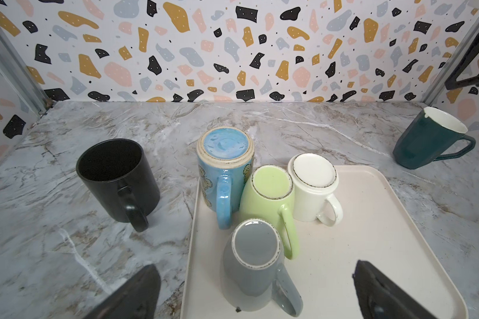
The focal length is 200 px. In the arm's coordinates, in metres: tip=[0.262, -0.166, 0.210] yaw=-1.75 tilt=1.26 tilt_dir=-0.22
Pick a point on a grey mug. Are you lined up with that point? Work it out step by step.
Grey mug: at (250, 286)
Going straight down, the gripper lands: below the picture
Offset right in the picture ~ 0.007 m
Offset up in the picture ~ 0.029 m
Picture right, in the arm's axes = (cos(yaw), sin(yaw)) = (cos(-1.75), sin(-1.75)) = (-0.178, -0.984)
Picture up, in the arm's axes = (-sin(yaw), cos(yaw)) = (0.984, -0.178)
Move = offset right * picture right + offset up * picture up = 0.007 * (-0.178, -0.984) + 0.029 * (0.984, -0.178) = (0.027, -0.012) m
New position = tip + move = (0.262, -0.166) + (0.027, -0.012) = (0.289, -0.178) m
Length of the move = sqrt(0.027**2 + (-0.012)**2) = 0.030 m
Lined up (within 0.02 m)? 0.030 >= 0.02, so no
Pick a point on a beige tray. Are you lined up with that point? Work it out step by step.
Beige tray: at (376, 237)
Going straight down, the gripper lands: below the picture
Offset right in the picture ~ 0.223 m
Offset up in the picture ~ 0.120 m
Picture right, in the arm's axes = (cos(yaw), sin(yaw)) = (cos(-1.75), sin(-1.75)) = (-0.178, -0.984)
Picture up, in the arm's axes = (-sin(yaw), cos(yaw)) = (0.984, -0.178)
Move = offset right * picture right + offset up * picture up = 0.223 * (-0.178, -0.984) + 0.120 * (0.984, -0.178) = (0.078, -0.241) m
New position = tip + move = (0.262, -0.166) + (0.078, -0.241) = (0.340, -0.407) m
Length of the move = sqrt(0.078**2 + (-0.241)**2) = 0.253 m
Lined up (within 0.02 m)? 0.253 >= 0.02, so no
